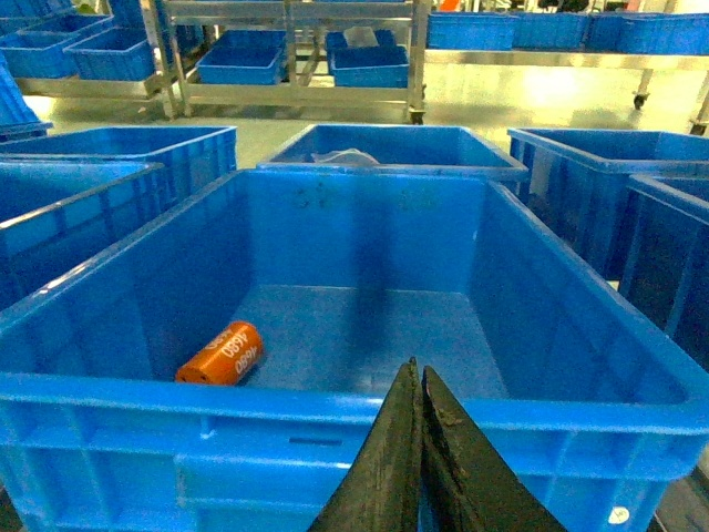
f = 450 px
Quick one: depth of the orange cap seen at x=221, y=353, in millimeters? approx. 402 millimeters
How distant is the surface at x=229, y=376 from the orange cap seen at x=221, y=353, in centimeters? approx. 2.3 centimeters
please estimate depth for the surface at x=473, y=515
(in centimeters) approx. 6.1 centimeters
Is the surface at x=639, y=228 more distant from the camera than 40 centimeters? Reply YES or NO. YES
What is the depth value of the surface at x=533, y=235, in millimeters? approx. 369 millimeters
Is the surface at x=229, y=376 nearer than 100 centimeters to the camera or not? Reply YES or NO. YES
